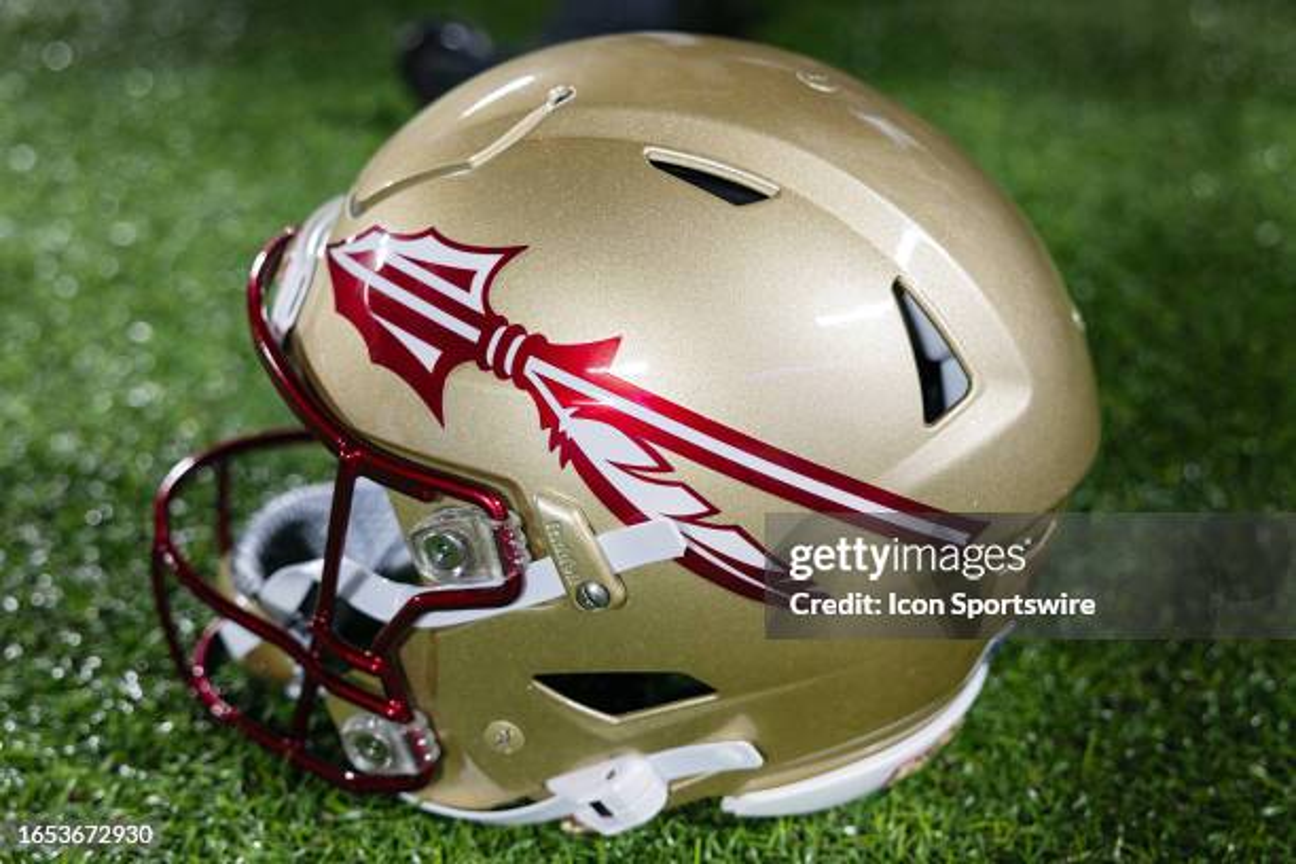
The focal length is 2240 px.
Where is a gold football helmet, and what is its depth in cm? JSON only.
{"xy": [625, 441], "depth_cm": 71.6}
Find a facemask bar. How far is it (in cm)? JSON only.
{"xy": [335, 543], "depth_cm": 76.5}
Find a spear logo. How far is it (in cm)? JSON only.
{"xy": [589, 405], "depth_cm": 71.5}
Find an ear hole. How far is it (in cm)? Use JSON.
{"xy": [623, 689], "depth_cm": 85.0}
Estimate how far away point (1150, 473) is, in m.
1.033
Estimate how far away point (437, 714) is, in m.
0.787
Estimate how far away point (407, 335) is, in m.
0.732
